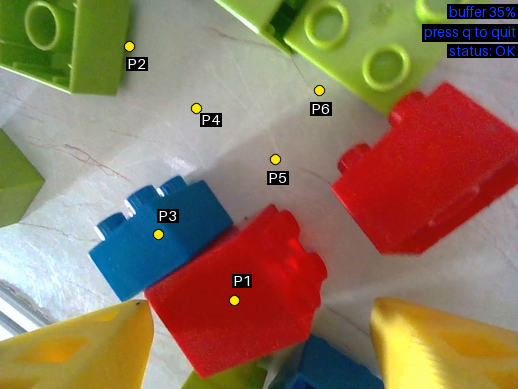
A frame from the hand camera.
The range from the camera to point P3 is 3.6 inches.
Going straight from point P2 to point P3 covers 2.7 inches.
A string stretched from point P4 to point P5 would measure 1.3 inches.
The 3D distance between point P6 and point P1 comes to 2.5 inches.
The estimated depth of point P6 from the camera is 3.7 inches.
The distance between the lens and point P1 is 3.4 inches.
